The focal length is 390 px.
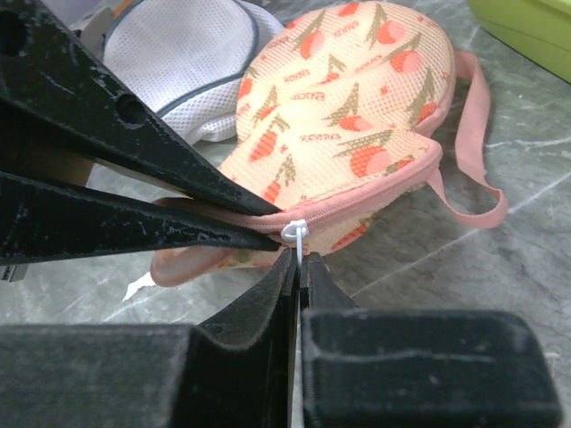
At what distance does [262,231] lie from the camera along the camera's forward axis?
0.483 feet

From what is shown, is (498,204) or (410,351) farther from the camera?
(498,204)

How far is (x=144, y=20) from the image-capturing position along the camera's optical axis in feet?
1.316

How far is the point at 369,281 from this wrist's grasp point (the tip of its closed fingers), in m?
0.118

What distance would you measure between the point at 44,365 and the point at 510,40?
1.184ft

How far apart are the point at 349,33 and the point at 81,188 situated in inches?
9.48

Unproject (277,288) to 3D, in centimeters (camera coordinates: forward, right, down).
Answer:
(10.2, -0.2, 1.9)

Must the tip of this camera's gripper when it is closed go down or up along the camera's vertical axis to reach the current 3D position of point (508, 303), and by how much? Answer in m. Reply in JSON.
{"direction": "down", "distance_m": 0.035}

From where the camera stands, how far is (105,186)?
15.74 inches

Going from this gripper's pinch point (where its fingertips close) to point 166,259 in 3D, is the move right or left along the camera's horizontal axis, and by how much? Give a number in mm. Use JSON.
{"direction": "left", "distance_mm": 58}

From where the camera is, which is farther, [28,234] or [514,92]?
[514,92]

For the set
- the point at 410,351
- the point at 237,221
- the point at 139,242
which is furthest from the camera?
the point at 237,221

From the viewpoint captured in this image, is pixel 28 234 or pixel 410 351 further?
pixel 28 234

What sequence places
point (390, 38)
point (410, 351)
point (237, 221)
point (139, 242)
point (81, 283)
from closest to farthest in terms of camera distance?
1. point (410, 351)
2. point (139, 242)
3. point (237, 221)
4. point (390, 38)
5. point (81, 283)

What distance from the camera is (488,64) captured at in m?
0.306

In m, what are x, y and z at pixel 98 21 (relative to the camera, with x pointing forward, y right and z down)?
(0.470, -0.219, -0.226)

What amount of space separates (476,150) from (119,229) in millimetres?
245

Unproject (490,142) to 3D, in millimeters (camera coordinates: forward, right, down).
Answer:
(271, 150, -53)

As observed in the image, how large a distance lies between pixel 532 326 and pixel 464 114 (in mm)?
154

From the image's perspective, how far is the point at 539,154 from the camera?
252mm

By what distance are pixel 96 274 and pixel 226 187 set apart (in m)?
0.262

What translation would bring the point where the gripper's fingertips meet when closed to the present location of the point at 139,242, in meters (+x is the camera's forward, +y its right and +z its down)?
(-0.035, -0.048, -0.010)

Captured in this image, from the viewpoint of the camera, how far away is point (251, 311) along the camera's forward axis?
0.284 ft

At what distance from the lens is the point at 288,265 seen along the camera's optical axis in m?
0.122

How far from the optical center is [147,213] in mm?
115

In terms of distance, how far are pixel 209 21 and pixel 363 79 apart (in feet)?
0.706

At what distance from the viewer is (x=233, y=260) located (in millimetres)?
173
